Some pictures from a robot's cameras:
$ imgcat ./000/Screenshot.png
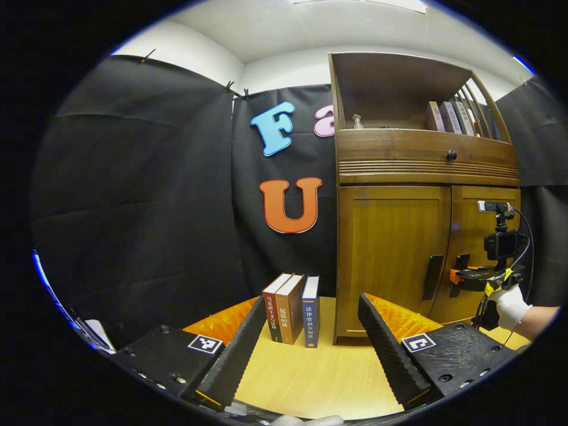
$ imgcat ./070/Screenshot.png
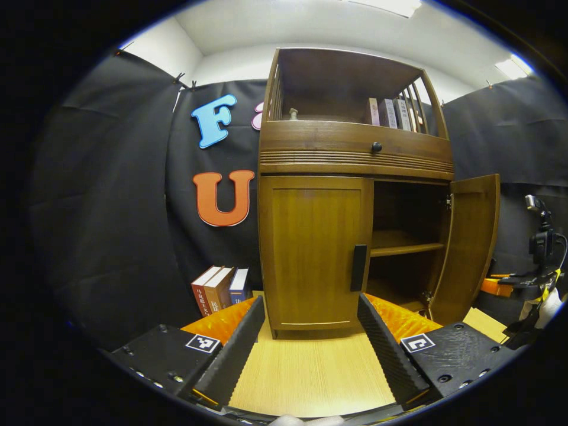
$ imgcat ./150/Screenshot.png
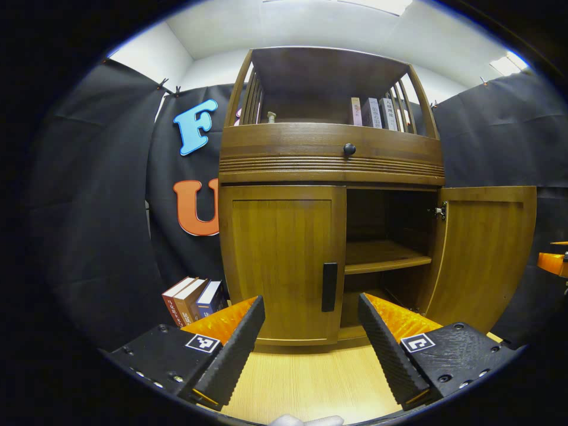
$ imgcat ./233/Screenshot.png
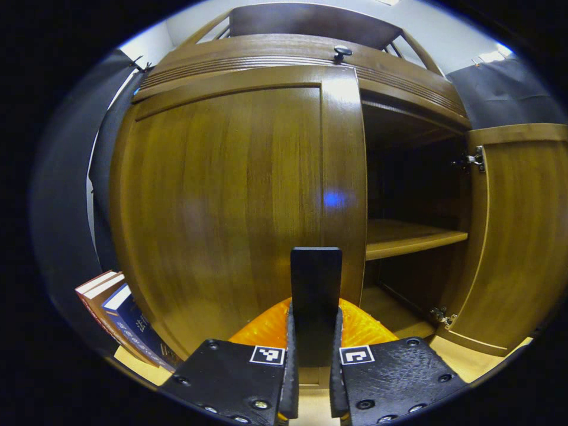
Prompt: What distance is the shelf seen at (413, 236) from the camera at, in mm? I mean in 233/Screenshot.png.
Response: 246 millimetres

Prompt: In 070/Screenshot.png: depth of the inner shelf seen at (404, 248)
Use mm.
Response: 434 millimetres

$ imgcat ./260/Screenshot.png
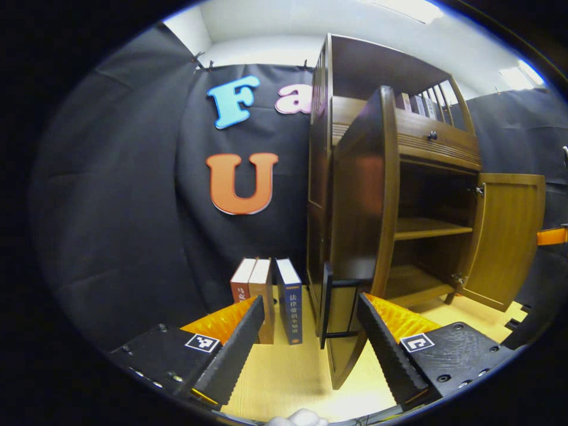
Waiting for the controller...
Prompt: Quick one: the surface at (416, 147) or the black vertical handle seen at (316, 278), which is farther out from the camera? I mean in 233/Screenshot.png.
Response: The surface at (416, 147)

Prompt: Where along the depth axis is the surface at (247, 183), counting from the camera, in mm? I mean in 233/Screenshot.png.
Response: 155 millimetres

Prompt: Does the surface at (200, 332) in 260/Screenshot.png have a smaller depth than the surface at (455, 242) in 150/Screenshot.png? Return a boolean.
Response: True

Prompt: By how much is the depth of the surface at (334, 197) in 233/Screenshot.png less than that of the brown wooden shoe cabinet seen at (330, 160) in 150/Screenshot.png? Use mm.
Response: 220 millimetres

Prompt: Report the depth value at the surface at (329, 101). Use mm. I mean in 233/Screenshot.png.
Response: 137 millimetres

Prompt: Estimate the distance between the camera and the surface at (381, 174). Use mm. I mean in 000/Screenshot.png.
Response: 361 millimetres

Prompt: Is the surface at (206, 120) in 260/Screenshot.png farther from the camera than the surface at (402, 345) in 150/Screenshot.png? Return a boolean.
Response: True

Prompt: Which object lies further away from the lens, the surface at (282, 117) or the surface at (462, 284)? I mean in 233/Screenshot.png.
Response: The surface at (462, 284)

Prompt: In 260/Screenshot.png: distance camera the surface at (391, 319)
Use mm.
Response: 85 millimetres

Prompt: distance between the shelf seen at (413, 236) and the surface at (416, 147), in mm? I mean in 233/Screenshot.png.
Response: 251 millimetres

